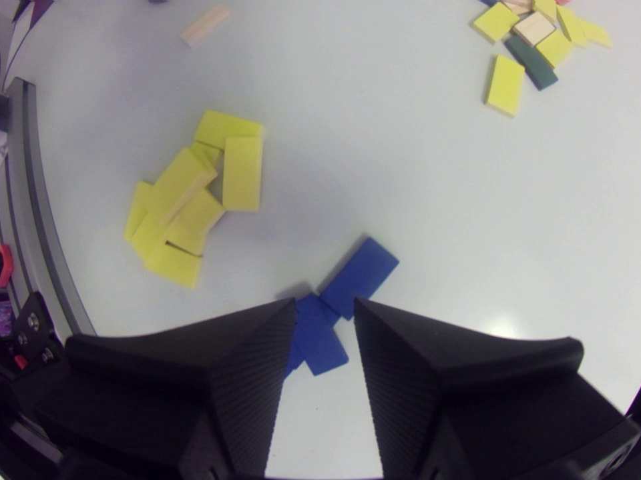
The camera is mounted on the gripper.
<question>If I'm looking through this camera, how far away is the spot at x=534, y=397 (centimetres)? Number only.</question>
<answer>4</answer>
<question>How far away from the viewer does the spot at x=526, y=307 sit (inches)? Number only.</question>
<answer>6</answer>
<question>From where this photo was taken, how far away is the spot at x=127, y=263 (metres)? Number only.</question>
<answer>0.19</answer>
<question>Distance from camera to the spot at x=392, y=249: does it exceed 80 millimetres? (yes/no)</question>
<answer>yes</answer>
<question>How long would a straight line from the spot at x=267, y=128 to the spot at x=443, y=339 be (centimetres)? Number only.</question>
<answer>15</answer>
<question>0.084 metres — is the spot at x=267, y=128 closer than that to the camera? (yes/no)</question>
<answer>no</answer>
